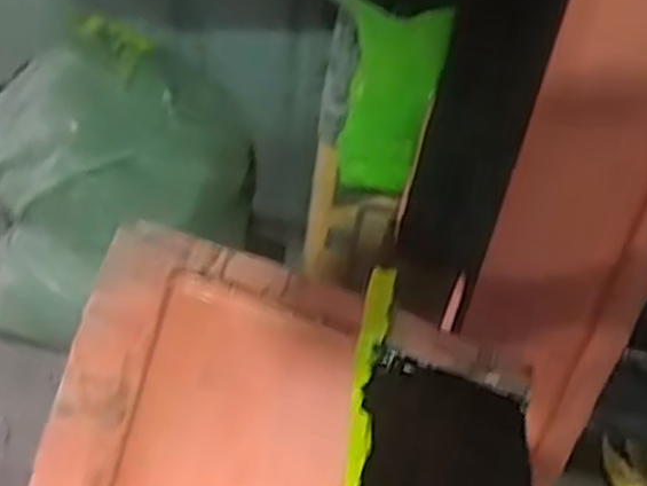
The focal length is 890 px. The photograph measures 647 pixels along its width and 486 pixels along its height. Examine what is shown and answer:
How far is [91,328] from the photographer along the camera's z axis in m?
0.54

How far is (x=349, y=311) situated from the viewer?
0.61 meters

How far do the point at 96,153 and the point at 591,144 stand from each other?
695mm

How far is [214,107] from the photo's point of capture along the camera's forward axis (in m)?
1.58

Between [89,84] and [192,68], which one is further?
[192,68]

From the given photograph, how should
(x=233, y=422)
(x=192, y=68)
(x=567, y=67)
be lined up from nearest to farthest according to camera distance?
(x=233, y=422) → (x=567, y=67) → (x=192, y=68)

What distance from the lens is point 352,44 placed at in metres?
1.22

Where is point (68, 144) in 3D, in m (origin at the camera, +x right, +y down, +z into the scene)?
(-0.370, -0.142, 1.291)

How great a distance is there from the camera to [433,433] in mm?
563

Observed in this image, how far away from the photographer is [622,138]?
114.3 cm

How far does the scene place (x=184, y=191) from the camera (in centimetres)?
138.7

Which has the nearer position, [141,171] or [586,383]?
[586,383]

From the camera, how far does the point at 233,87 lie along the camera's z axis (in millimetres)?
1567

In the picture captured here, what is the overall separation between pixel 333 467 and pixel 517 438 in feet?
0.41

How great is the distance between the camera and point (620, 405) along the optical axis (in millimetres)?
1146

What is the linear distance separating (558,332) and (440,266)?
334mm

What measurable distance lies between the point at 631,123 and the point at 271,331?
27.97 inches

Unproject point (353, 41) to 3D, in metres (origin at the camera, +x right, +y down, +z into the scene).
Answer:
(0.040, -0.273, 1.222)

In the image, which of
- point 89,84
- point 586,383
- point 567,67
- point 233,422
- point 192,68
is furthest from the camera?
point 192,68

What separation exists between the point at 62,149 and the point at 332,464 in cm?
88.5

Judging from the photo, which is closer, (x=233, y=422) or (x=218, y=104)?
(x=233, y=422)

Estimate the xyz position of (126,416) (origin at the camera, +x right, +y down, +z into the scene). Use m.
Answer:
(-0.115, 0.101, 0.514)

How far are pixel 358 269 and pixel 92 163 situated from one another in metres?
0.44
